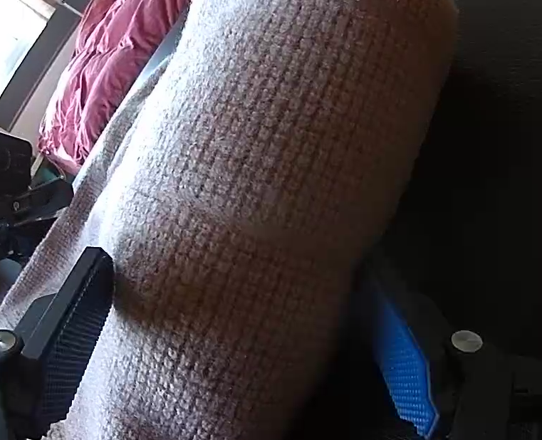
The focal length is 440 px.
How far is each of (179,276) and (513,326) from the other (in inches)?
3.31

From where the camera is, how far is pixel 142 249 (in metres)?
0.110

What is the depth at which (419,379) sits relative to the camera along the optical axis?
3.00 inches

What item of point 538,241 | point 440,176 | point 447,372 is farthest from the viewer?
point 440,176

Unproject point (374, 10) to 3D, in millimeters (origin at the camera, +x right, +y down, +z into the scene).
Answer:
(28, -52, 101)

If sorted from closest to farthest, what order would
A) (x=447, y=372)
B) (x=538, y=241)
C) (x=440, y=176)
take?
(x=447, y=372)
(x=538, y=241)
(x=440, y=176)

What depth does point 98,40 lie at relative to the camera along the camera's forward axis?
127.4 centimetres

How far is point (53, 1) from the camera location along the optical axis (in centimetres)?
240.8

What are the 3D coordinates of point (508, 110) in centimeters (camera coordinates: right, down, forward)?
(7.6, -3.1, 12.2)

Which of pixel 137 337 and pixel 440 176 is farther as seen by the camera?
pixel 440 176

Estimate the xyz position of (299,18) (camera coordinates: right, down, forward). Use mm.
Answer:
(8, -51, 104)

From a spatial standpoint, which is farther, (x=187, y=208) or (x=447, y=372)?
(x=187, y=208)

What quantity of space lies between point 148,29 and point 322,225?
3.195 feet

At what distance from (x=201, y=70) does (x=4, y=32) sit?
3.039 meters

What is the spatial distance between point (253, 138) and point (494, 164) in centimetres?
7.3

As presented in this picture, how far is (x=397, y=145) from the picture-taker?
0.108 m

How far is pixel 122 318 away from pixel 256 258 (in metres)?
0.040

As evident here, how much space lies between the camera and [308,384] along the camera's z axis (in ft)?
0.361

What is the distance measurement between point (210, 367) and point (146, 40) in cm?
96.1

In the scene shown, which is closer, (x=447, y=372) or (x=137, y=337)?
(x=447, y=372)

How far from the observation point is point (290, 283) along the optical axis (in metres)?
0.103

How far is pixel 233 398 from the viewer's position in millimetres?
102

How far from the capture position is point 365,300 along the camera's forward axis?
104 mm
